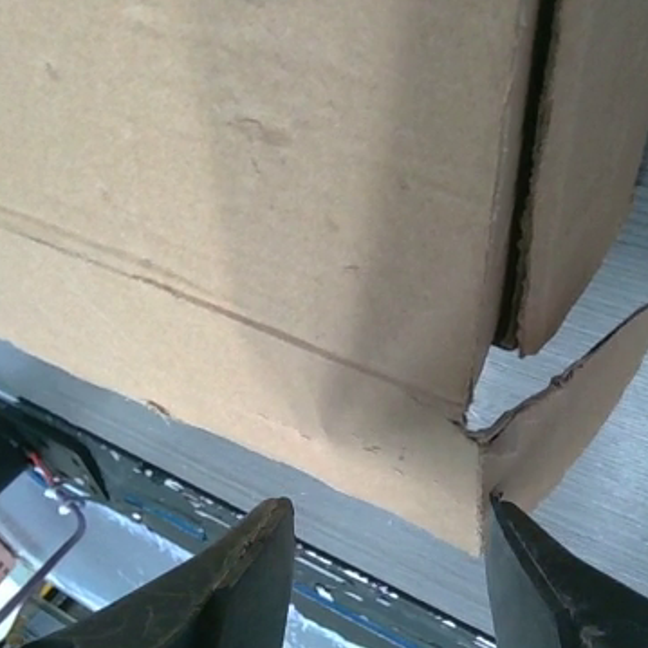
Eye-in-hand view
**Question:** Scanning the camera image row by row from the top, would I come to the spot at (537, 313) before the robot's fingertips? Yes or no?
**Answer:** Yes.

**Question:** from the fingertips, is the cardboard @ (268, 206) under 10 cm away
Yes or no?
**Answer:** Yes.

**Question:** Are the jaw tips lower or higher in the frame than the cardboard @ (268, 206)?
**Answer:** Lower.

